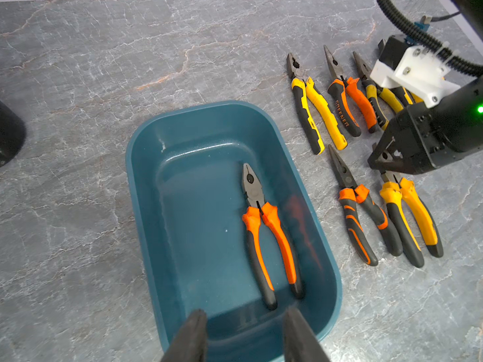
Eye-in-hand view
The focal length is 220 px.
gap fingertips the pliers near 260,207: 18 centimeters
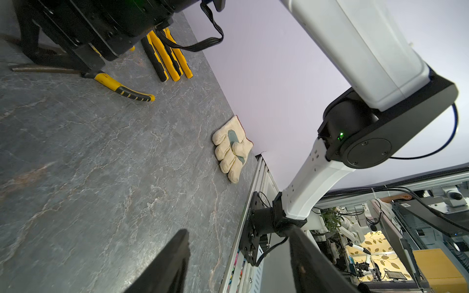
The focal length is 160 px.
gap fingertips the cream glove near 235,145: 41 centimeters
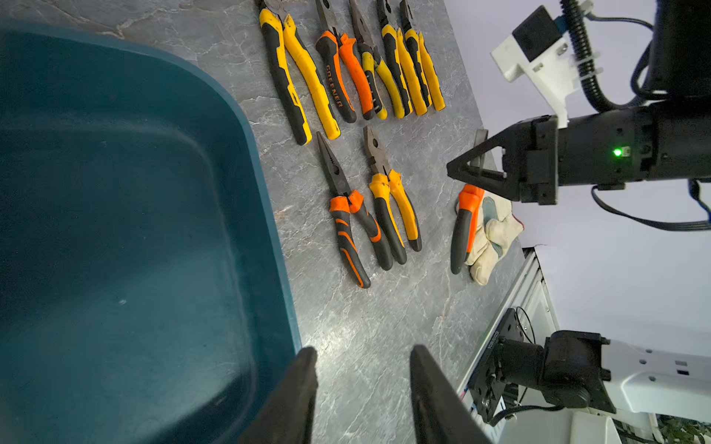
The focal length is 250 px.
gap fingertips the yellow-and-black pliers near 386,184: 23 centimeters
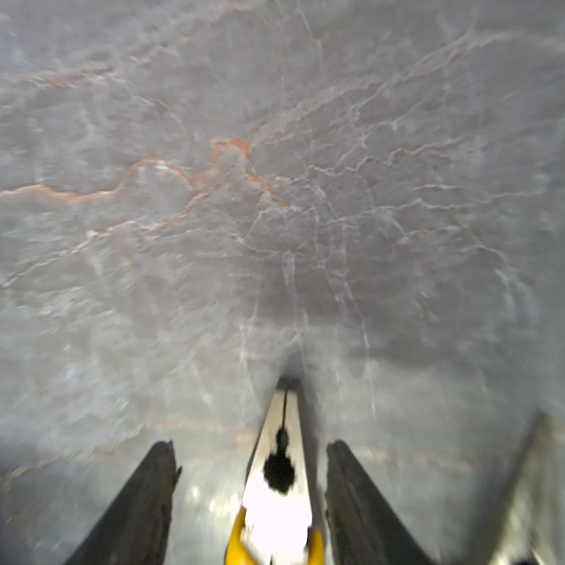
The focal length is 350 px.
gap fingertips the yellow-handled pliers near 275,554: 5 centimeters
